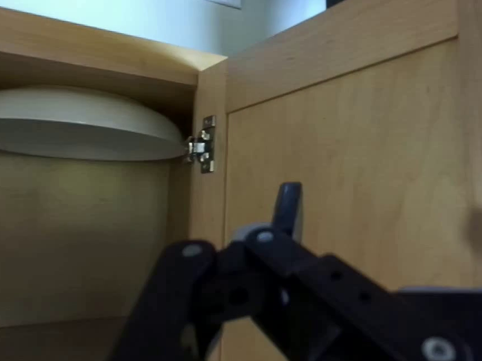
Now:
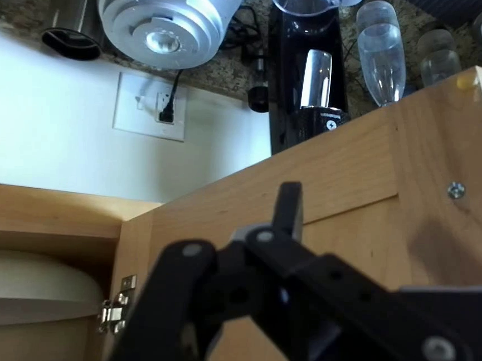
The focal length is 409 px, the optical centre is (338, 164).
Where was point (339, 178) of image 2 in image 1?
[402, 22]
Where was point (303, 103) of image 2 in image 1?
out of view
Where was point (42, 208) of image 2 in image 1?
[131, 53]
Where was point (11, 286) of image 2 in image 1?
[112, 119]
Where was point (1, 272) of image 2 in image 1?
[103, 107]
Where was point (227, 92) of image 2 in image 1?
out of view
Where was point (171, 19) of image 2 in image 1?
out of view
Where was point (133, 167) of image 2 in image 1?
[195, 32]
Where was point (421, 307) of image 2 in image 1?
on the gripper
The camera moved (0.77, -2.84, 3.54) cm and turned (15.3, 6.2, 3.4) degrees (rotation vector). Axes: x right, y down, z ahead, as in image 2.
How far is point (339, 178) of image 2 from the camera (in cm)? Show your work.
In image 1: (402, 22)
Lens distortion: small
Without the rotation = (402, 22) rotated by (-15.3, -6.2, -3.4) degrees = (350, 135)
Shift in y = 135 - 178 = -43 px
Pixels from centre = 135 - 164 = -29 px
Depth = (focal length * move down - pixels from centre * move ahead) / shift = (409 * (-2.84) - (-29) * 3.54) / (-43) = (-1161.56 - (-102.66)) / (-43) = -1058.9 / (-43) = 24.6 cm
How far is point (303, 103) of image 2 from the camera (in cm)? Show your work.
In image 1: out of view, so can't triangulate
Depth ≈ 69.9 cm
